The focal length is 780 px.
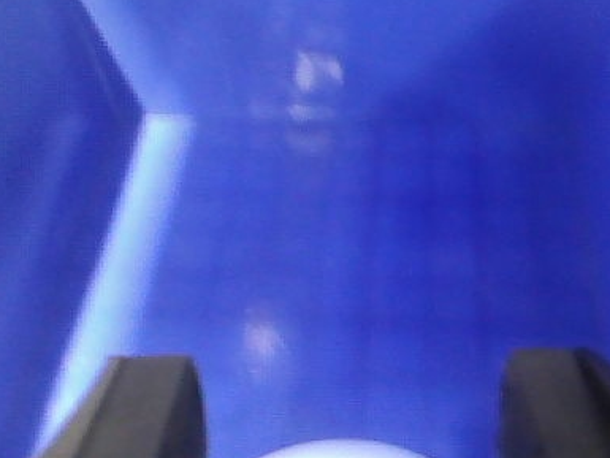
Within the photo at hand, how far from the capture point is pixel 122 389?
10.4 cm

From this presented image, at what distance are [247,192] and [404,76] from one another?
125 mm

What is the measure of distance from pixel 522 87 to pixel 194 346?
0.26 m

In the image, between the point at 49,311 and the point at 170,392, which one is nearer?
the point at 170,392

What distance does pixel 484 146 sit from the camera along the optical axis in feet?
1.66

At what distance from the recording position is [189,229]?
491 mm

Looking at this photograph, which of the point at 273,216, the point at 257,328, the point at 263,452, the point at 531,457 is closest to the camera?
the point at 531,457

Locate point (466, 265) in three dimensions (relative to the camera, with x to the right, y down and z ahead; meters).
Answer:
(0.094, 0.021, 0.456)

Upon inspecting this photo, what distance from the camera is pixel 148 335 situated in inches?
17.58

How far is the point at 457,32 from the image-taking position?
0.46m

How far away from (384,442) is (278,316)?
9.5 cm

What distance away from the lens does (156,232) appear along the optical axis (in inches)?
19.37

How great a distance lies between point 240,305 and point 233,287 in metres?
0.01

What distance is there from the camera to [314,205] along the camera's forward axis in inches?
19.44

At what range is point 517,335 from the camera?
425mm

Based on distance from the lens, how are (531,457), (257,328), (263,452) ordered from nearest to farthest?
(531,457) → (263,452) → (257,328)

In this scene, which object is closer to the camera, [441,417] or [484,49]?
[441,417]

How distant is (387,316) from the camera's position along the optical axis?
0.44 m

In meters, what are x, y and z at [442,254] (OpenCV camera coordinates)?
(0.082, 0.015, 0.462)

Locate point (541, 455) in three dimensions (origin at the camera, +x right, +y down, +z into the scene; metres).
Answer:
(0.028, 0.027, 0.093)

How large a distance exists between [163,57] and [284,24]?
0.282 feet

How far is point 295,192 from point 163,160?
0.09 metres

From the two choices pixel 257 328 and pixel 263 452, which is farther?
pixel 257 328
